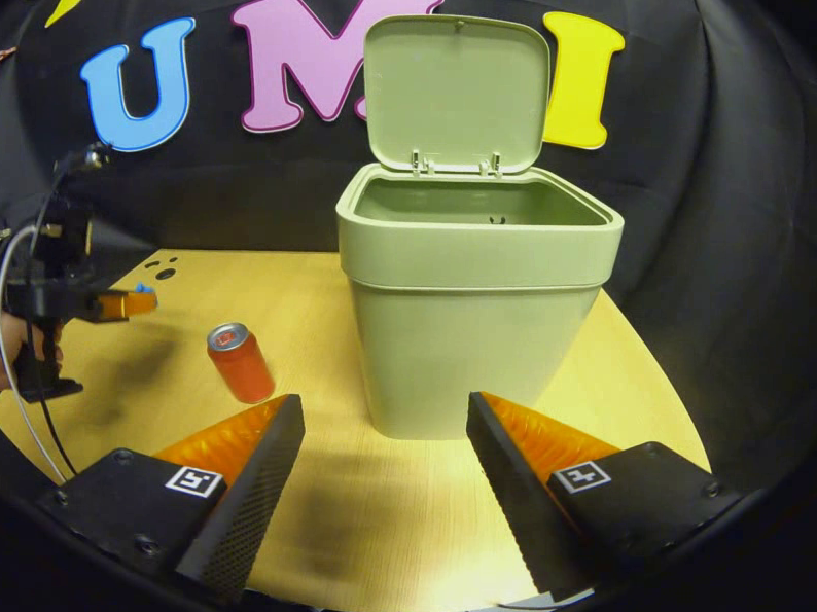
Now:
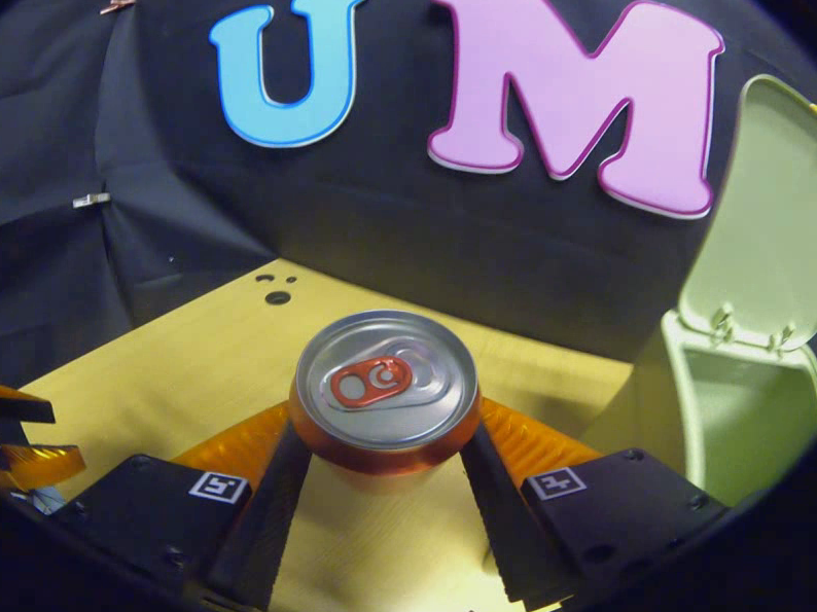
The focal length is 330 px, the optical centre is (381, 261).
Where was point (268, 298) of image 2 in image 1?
[158, 276]
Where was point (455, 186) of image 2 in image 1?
[266, 145]
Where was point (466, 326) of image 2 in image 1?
[310, 255]
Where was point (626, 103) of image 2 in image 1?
[362, 62]
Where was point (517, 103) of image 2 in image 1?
[292, 81]
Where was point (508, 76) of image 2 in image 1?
[284, 65]
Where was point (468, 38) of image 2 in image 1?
[257, 46]
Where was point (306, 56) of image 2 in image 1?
[154, 78]
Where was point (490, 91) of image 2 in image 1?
[274, 77]
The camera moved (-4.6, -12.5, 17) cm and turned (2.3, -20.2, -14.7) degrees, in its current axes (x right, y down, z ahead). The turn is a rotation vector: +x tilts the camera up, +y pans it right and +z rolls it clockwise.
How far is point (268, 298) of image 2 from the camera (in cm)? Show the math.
Same point in image 1: (158, 276)
Lens distortion: too large to triangulate
Depth by eye ≈ 64.3 cm
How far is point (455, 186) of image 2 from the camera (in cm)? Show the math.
Same point in image 1: (266, 145)
Lens distortion: too large to triangulate
Depth by eye ≈ 41.2 cm
